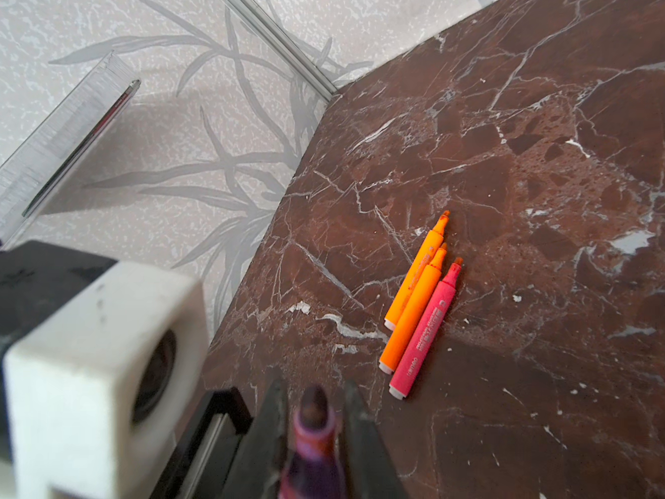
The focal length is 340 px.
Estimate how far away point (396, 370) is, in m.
0.297
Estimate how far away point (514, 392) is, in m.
0.228
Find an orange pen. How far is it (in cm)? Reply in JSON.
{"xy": [430, 276], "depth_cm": 31.2}
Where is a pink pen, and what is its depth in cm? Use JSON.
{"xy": [407, 370], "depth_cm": 28.1}
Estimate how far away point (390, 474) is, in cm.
6.0
